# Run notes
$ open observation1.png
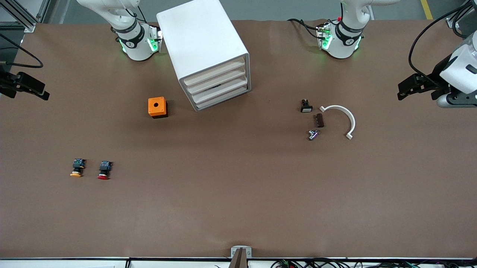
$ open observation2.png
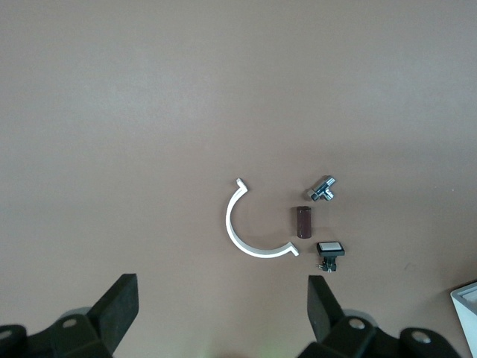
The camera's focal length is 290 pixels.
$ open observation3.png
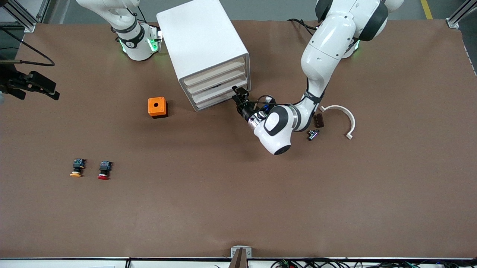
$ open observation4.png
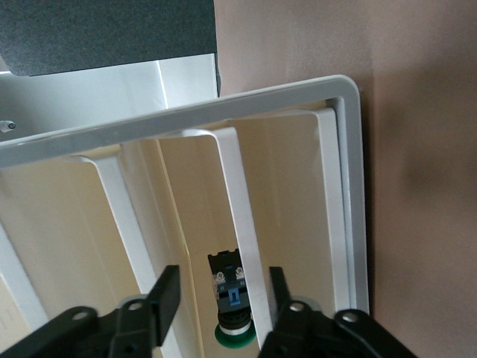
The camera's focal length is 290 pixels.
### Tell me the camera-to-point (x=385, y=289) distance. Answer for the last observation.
0.207 m

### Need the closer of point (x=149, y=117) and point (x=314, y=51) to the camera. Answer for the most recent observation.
point (x=149, y=117)

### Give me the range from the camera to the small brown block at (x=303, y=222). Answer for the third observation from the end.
0.582 m

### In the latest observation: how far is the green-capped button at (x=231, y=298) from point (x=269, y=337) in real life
0.154 m

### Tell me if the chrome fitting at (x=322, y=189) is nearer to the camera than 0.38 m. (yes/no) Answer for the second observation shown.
no

